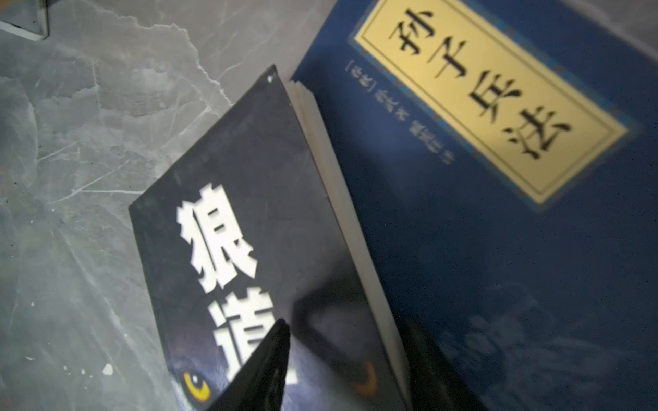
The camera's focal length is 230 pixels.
Operator: Euclidean distance, fingertips → the yellow label at (517, 112)?
Robot: Close to 100mm.
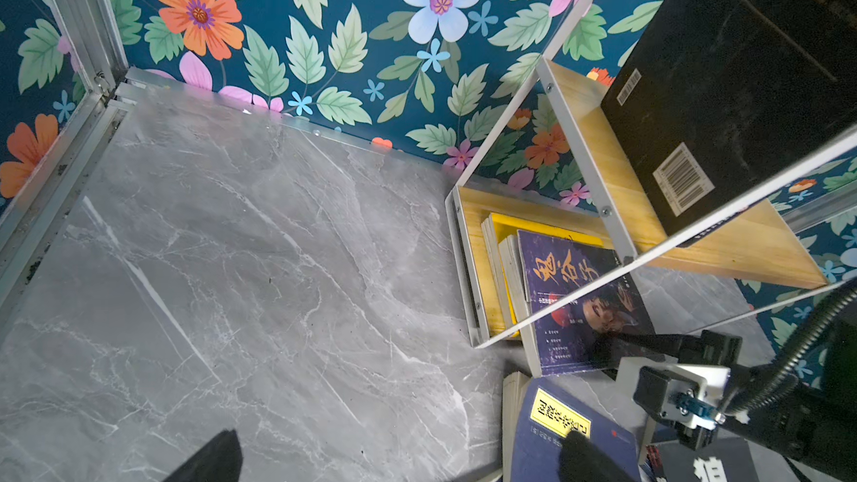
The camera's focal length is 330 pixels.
Operator: Euclidean distance, fingertips → the dark book at (542, 411)?
Robot: Close to 303mm.
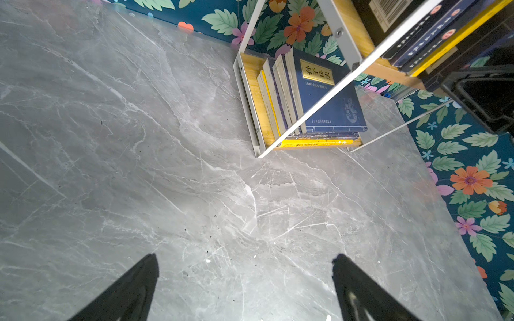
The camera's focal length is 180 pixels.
Operator: Euclidean distance, fingertips → the book at (450, 9)?
Robot: Close to 231mm.
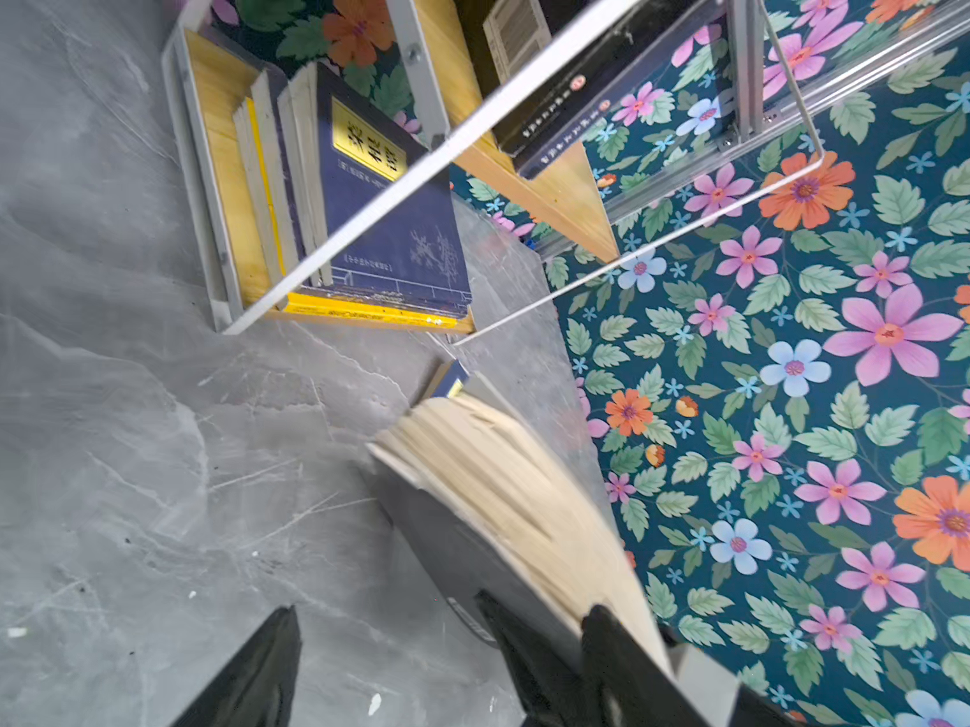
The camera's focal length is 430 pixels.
Operator: Euclidean distance, fingertips → the yellow label at (361, 141)?
Robot: Close to 312mm.
